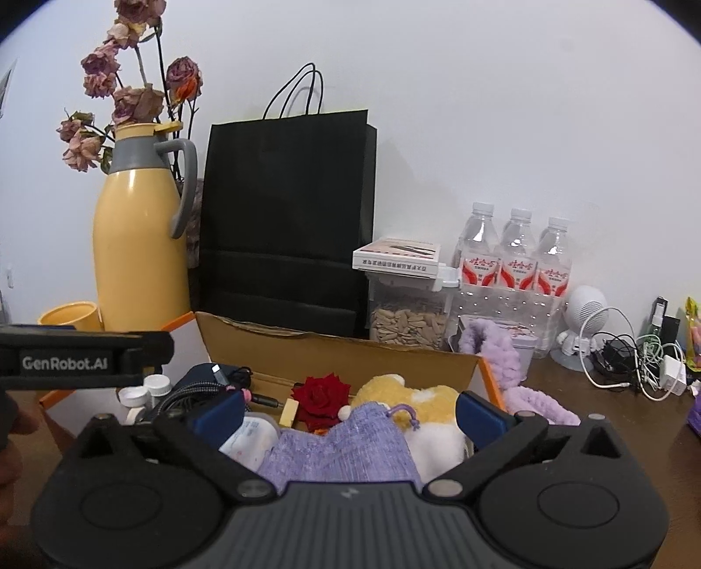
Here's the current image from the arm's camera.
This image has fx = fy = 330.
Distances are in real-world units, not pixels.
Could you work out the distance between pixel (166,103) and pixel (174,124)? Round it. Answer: 9 centimeters.
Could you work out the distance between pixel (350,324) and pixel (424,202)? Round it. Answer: 22 centimeters.
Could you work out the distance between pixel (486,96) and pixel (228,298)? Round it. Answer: 52 centimeters.
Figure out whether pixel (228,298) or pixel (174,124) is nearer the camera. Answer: Pixel (174,124).
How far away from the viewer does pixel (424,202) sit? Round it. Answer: 48 centimeters.
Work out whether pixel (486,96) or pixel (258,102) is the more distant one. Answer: Pixel (258,102).
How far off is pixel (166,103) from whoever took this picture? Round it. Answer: 33 centimeters.
